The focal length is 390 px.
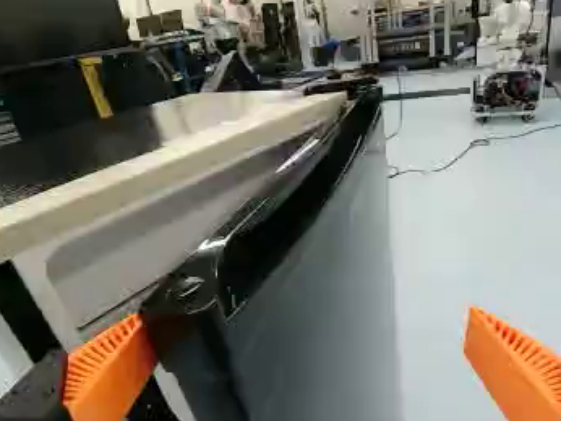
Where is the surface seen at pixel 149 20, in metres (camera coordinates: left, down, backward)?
(2.136, -3.145, -6.782)

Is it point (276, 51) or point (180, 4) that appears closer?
point (180, 4)

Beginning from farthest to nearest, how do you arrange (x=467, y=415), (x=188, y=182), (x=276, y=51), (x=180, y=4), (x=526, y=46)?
(x=276, y=51) > (x=180, y=4) > (x=526, y=46) > (x=467, y=415) > (x=188, y=182)

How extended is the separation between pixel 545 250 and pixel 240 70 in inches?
196.70

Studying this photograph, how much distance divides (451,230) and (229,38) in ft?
16.31

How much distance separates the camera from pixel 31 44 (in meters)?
3.02

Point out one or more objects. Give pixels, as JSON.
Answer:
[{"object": "fridge door", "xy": [328, 357]}]

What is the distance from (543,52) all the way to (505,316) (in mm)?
2666

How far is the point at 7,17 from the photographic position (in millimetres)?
2848

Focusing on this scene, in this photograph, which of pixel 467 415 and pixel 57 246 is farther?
pixel 467 415

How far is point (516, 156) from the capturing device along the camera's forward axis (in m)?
2.40

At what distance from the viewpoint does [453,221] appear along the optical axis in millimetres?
1786

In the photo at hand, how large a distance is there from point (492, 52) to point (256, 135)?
316.7cm

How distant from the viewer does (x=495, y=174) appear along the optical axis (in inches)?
87.09

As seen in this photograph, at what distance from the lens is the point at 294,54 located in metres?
9.35

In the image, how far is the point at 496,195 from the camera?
1962 mm

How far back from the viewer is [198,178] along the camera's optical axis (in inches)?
14.35

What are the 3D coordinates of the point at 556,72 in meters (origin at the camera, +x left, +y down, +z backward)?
(-2.446, -1.226, -3.233)
